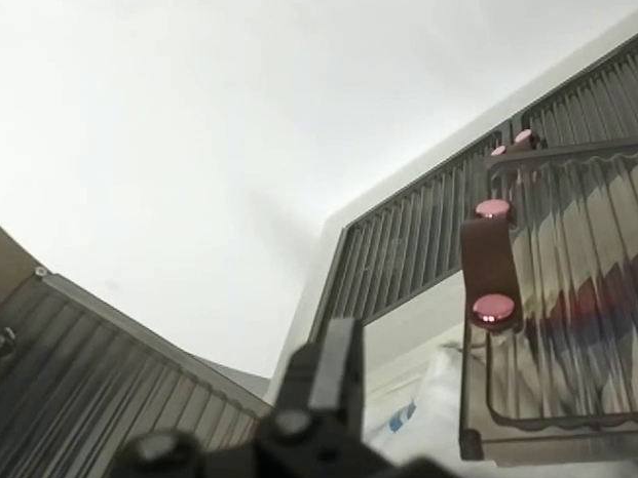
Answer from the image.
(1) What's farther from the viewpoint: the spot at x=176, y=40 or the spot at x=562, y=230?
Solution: The spot at x=176, y=40.
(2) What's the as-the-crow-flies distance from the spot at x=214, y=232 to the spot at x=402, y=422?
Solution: 0.420 m.
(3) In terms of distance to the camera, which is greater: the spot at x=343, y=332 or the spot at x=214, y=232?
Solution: The spot at x=214, y=232.
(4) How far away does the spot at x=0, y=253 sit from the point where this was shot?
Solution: 1.952 m.
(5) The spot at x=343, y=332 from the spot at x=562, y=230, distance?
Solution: 0.320 m.
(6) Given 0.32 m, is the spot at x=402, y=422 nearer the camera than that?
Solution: Nope.
